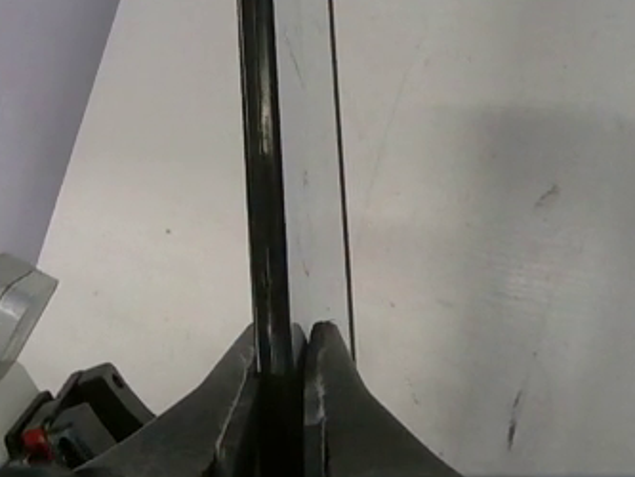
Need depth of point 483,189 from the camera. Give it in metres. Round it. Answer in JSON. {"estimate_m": 0.40}
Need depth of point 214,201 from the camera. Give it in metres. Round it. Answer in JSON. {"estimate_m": 0.59}
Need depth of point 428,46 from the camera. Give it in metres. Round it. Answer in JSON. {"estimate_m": 0.46}
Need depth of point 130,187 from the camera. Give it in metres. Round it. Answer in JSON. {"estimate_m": 0.70}
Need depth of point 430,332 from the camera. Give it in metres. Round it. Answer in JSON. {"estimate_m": 0.40}
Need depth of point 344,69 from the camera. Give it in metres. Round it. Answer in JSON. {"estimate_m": 0.52}
